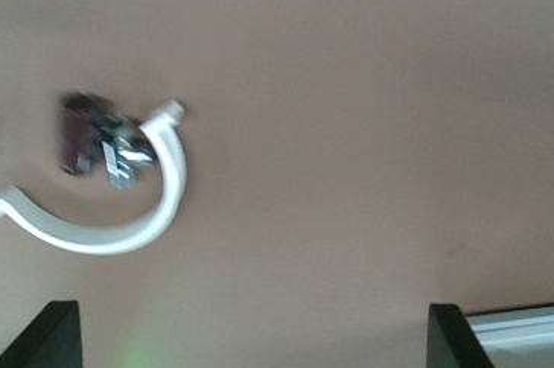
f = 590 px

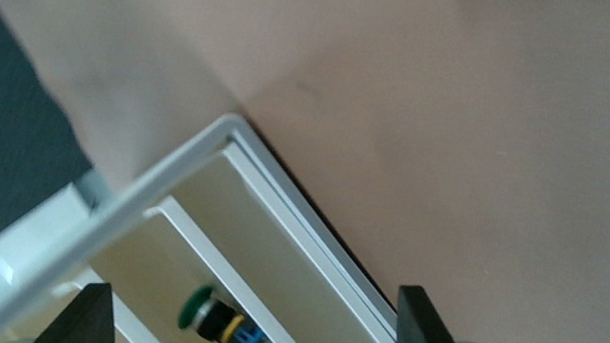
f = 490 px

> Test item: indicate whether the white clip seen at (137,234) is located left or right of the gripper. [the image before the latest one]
Left.
